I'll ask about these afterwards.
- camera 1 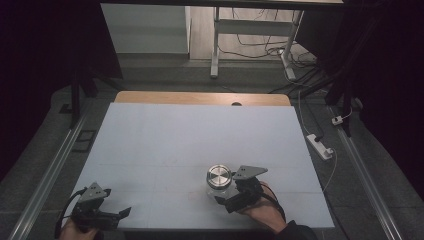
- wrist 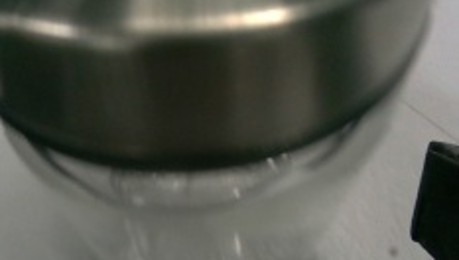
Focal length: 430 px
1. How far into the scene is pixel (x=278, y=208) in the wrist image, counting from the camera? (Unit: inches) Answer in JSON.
{"estimate_in": 6}
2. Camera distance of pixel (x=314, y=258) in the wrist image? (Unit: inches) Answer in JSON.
{"estimate_in": 5}
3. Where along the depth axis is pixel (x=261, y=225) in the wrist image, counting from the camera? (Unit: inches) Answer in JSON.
{"estimate_in": 6}
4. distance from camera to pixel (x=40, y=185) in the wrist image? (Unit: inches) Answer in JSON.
{"estimate_in": 6}
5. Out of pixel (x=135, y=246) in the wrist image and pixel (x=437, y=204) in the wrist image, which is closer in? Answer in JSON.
{"estimate": "pixel (x=437, y=204) in the wrist image"}
